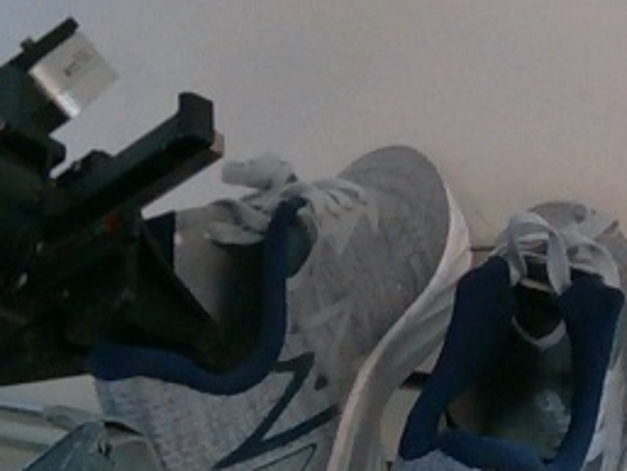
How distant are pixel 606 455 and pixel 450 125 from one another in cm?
24.4

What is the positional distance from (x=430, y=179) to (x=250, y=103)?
0.125 meters

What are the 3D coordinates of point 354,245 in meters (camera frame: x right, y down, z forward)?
(0.016, 0.004, 0.371)

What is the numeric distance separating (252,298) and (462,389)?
8.0 centimetres

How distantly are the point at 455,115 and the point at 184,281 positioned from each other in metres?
0.236

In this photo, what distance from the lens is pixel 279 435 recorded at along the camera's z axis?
1.036 feet

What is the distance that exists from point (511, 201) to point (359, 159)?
0.283 feet

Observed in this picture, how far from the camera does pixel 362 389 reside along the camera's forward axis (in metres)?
0.349

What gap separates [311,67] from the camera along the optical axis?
522 millimetres

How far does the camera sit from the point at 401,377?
37.5 cm

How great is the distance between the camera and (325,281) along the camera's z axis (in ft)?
1.144

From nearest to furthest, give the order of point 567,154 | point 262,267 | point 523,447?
point 523,447 → point 262,267 → point 567,154

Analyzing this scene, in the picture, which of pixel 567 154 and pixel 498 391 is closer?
pixel 498 391

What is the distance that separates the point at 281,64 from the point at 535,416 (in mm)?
254

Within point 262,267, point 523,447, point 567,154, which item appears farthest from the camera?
point 567,154

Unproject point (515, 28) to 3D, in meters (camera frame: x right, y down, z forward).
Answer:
(0.101, -0.103, 0.476)

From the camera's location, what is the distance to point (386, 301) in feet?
1.231

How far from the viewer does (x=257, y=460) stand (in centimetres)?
31.2

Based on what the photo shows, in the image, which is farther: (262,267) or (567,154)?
(567,154)

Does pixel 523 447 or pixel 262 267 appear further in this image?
pixel 262 267

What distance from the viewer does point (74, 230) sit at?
297 mm

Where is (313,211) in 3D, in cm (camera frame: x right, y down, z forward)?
(0.1, -0.9, 36.3)

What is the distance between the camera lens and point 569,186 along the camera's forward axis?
51.0 cm
